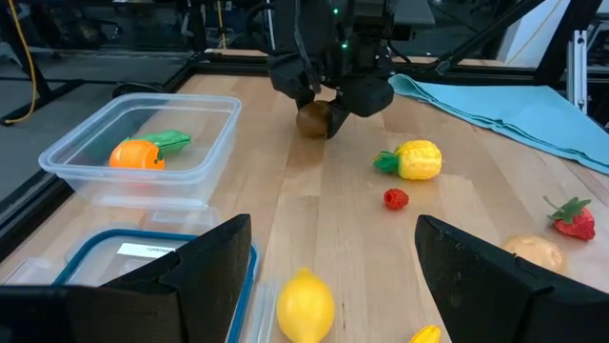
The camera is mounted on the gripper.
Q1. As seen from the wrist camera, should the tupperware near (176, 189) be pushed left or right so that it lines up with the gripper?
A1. right

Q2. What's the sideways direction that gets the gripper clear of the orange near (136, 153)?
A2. right

